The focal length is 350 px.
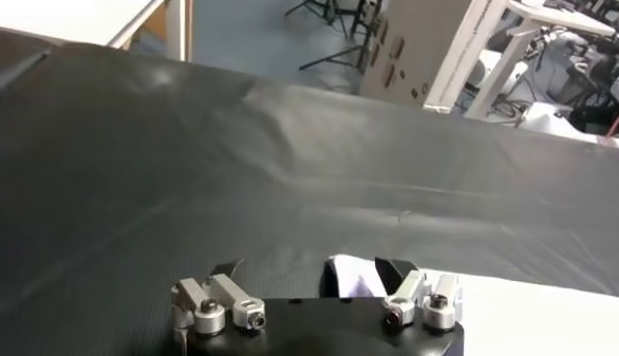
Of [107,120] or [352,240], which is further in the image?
[107,120]

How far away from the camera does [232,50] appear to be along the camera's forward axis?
2.27 metres

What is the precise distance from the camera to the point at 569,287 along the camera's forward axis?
0.28 metres

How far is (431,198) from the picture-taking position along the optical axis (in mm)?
322

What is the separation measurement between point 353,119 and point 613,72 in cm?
198.8

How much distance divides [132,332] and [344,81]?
7.354 feet

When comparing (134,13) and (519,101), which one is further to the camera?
(519,101)

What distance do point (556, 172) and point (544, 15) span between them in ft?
3.15

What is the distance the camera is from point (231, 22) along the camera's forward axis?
2.61 m

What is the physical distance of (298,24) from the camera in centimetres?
288.2

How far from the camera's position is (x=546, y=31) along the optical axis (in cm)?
183.3

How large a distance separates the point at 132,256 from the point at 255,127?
170 millimetres

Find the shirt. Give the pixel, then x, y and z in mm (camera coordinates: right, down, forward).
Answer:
(352, 275), at (28, 64, 230)

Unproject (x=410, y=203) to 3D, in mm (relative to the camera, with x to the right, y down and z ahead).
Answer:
(89, 23, 310)

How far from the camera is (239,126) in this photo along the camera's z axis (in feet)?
1.10

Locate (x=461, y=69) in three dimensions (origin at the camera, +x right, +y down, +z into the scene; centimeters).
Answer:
(49.5, -35.5, 114.7)

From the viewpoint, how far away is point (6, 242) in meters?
0.20

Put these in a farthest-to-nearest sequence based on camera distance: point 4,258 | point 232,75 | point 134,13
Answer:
1. point 134,13
2. point 232,75
3. point 4,258
